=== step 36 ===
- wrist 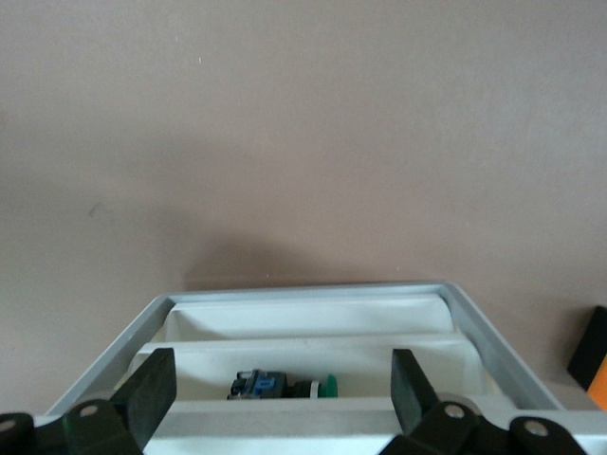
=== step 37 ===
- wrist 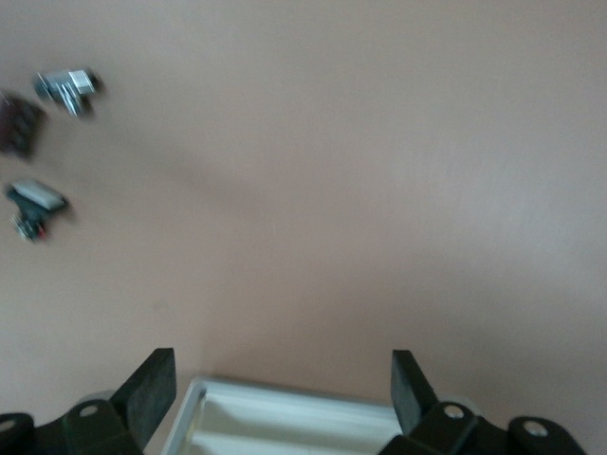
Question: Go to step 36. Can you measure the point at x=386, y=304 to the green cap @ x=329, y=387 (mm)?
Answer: 97 millimetres.

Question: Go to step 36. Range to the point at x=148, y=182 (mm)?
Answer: 340 millimetres.

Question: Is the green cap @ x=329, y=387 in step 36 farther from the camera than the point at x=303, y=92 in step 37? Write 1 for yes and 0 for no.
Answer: 0

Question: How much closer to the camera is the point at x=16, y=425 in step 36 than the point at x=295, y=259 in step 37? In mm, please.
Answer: 337 millimetres.

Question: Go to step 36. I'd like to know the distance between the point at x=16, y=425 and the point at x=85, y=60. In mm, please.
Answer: 316 millimetres.

